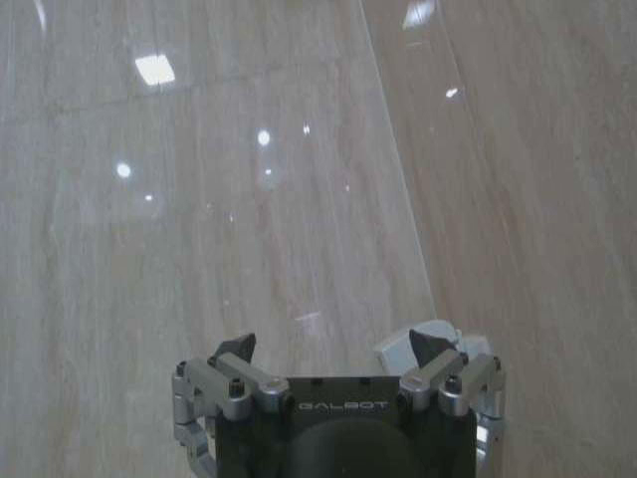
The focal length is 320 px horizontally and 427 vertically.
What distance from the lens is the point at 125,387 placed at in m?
0.558

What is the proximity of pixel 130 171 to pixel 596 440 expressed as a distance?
0.787m

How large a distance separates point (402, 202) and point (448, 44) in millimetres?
243

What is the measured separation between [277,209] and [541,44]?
45.8 cm

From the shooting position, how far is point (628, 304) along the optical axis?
0.913ft

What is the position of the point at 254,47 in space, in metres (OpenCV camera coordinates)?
(-0.149, -0.332, 0.728)

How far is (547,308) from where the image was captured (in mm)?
367

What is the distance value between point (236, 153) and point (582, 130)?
0.563 meters

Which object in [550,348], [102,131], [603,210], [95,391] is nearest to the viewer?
[603,210]

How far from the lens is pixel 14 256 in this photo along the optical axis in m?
0.600

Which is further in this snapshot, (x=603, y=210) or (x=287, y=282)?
(x=287, y=282)

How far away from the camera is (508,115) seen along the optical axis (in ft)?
1.253

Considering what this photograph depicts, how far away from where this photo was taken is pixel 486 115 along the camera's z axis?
0.417 metres

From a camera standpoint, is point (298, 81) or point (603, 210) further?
point (298, 81)

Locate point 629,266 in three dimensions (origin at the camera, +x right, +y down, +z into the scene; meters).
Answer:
(0.267, 0.015, 0.273)

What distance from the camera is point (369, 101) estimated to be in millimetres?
709

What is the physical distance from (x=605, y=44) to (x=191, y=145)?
0.645m

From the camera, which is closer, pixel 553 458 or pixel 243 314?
pixel 553 458

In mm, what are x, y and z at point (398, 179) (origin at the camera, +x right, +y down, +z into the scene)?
(163, -98, 668)

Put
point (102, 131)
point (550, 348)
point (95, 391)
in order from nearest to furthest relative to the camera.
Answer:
1. point (550, 348)
2. point (95, 391)
3. point (102, 131)

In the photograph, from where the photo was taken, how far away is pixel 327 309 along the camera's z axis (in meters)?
0.599

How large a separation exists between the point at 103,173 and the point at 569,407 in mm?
811

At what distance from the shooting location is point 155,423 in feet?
1.793
